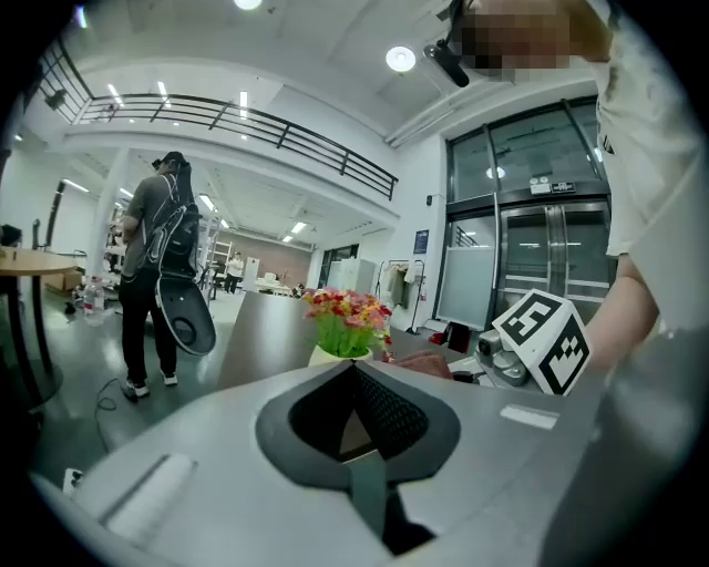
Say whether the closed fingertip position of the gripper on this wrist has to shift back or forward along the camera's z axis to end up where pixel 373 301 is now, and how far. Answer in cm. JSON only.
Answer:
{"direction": "forward", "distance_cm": 16.8}

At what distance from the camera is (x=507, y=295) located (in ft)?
5.740

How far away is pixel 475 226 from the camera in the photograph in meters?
2.277

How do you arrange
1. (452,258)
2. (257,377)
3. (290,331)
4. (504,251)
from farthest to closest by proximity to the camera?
(452,258) → (504,251) → (290,331) → (257,377)

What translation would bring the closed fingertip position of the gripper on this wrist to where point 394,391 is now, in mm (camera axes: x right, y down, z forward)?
(11, -2, -42)

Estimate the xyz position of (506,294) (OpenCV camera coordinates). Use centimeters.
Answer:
(203.0, 18.4, 176.7)

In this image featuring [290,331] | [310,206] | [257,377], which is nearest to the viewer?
[257,377]

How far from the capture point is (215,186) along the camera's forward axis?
8.130 ft

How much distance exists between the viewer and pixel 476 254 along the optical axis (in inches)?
86.89

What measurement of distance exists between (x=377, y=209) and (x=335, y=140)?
64.26 inches

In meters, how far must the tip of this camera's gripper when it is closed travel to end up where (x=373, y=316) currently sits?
0.140

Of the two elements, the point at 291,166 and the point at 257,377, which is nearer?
the point at 257,377

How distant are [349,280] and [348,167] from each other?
230.7cm

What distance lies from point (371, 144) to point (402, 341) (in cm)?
413.3

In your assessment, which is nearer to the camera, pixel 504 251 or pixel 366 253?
pixel 504 251

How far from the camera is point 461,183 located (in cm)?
252.5

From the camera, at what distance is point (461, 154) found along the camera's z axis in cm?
253.3

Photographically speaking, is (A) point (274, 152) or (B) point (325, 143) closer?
(A) point (274, 152)

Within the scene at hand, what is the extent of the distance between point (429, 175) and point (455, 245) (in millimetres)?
1455

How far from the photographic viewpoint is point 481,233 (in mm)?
2187

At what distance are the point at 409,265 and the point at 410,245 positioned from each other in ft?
1.655

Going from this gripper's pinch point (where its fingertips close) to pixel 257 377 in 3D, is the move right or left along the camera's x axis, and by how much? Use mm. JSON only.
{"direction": "left", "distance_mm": 180}

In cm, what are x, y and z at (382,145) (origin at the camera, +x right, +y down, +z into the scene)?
(68.2, -319.8, 331.1)

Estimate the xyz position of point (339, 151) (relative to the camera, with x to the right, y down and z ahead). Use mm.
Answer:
(-278, -2498, 2758)

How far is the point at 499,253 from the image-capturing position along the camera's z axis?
1.869 m

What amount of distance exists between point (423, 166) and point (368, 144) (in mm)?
1316

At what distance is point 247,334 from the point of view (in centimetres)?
41.4
